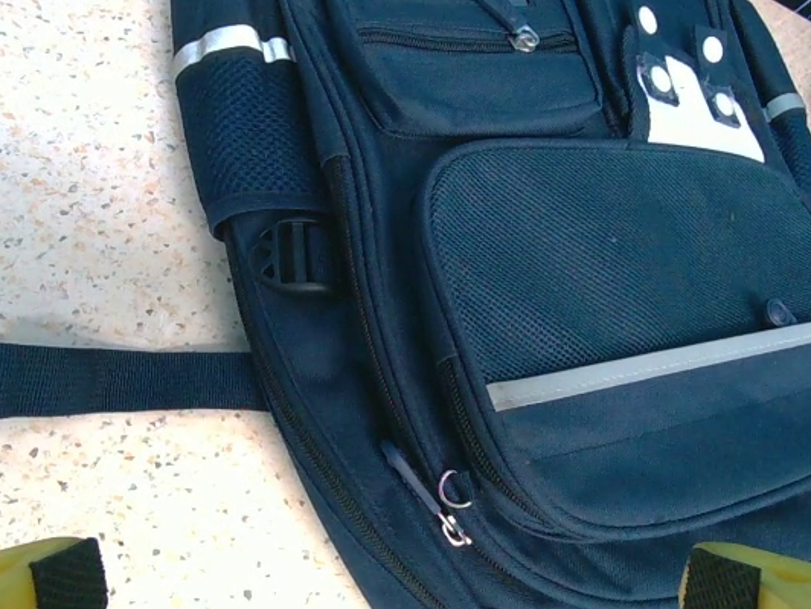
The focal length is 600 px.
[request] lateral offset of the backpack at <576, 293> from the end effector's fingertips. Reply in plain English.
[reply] Probably 0.076 m to the right.
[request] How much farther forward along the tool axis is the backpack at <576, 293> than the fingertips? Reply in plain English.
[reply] That'd be 0.157 m.
